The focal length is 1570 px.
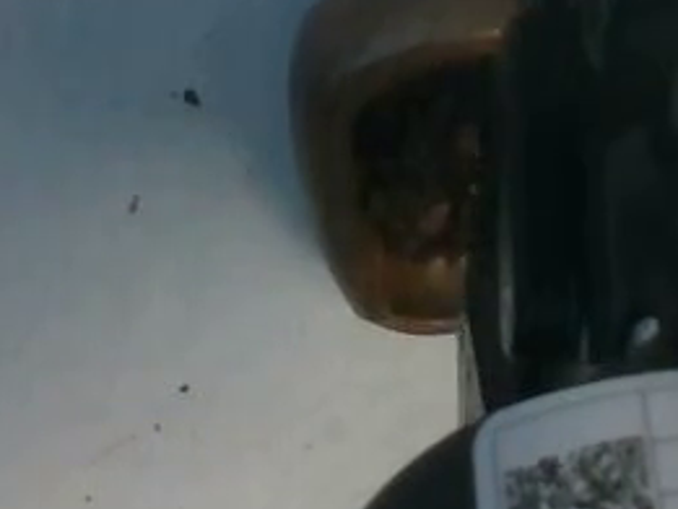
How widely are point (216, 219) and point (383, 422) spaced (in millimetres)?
86

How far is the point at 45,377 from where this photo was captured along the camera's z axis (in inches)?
13.46

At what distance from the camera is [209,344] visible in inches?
13.43

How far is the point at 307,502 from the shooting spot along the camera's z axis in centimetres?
39.7

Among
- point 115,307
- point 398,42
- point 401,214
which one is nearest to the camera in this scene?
point 398,42

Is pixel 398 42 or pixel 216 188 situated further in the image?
pixel 216 188

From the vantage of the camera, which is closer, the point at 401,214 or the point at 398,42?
the point at 398,42

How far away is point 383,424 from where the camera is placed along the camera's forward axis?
375 millimetres

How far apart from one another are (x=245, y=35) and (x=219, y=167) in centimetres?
3.4

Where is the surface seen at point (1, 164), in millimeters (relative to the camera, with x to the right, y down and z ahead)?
(-62, -16, 290)

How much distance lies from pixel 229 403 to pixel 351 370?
0.029 metres

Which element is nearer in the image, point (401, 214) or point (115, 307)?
point (401, 214)

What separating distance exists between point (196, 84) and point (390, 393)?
0.366ft

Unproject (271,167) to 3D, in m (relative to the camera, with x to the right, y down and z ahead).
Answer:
(-0.013, -0.017, 0.301)

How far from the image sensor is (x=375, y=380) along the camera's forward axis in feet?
1.182

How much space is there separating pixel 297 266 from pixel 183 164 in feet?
0.130

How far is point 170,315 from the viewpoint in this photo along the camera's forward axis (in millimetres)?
331

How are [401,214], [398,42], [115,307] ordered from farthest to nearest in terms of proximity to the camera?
1. [115,307]
2. [401,214]
3. [398,42]

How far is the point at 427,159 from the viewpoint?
0.940 feet

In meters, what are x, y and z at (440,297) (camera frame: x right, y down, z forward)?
(0.020, 0.009, 0.314)

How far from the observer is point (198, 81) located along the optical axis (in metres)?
0.281

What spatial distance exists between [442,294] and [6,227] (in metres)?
0.086

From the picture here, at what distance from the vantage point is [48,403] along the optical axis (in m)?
0.349
